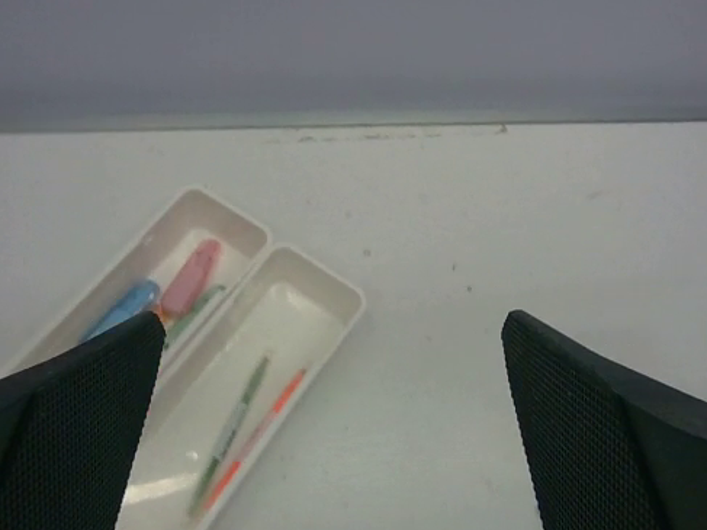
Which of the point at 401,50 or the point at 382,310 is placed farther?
the point at 401,50

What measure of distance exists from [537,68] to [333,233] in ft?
0.996

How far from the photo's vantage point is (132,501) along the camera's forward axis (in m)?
0.444

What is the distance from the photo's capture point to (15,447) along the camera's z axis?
0.087 metres

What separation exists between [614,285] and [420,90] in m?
0.300

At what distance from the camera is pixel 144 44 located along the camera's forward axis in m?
0.538

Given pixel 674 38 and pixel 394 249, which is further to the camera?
pixel 674 38

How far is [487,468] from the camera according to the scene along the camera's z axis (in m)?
0.491

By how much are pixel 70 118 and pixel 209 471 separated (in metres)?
0.403

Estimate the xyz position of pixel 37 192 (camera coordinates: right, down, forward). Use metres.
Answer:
(-0.313, -0.072, 0.557)

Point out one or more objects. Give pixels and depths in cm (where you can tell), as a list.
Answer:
- blue marker [124,311]
- green pen [235,420]: 48.0 cm
- orange pen [282,400]
- pink marker [189,275]: 51.8 cm

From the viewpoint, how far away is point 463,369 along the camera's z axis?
0.529 m

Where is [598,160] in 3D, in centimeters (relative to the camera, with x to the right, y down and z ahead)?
(29.0, -12.4, 66.3)

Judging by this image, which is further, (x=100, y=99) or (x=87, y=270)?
(x=100, y=99)

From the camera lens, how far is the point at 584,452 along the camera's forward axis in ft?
0.329

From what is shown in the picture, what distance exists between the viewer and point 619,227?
0.623 metres

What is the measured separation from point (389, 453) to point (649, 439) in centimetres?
43.1

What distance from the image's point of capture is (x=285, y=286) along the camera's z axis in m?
0.537
